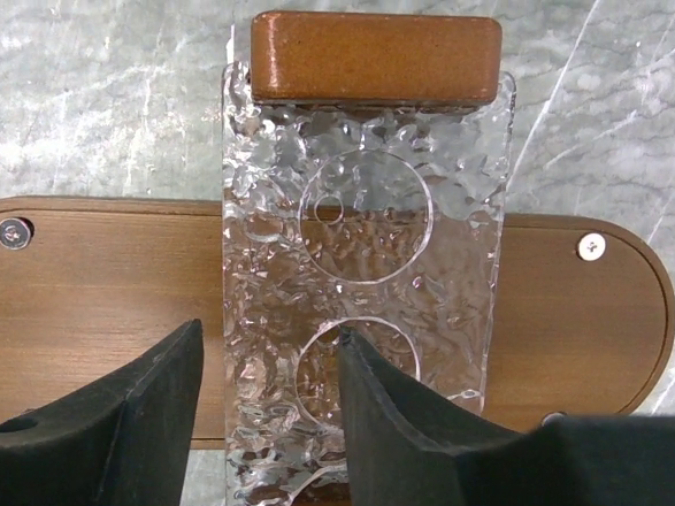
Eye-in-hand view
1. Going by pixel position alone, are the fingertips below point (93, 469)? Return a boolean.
False.
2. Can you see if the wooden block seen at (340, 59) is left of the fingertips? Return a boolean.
false
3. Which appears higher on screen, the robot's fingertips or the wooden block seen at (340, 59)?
In the 2D image, the wooden block seen at (340, 59) appears higher than the robot's fingertips.
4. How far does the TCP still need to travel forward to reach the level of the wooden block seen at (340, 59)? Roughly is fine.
Something like 3 cm.
